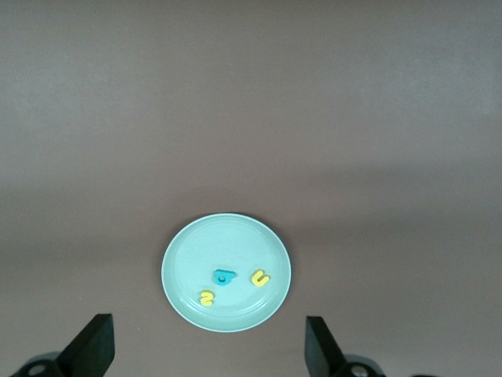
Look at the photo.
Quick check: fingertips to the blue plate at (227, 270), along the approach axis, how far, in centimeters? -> Around 34.7 cm forward.
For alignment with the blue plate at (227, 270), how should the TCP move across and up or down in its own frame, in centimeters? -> Move the gripper 0.3 cm right and 8.5 cm down.
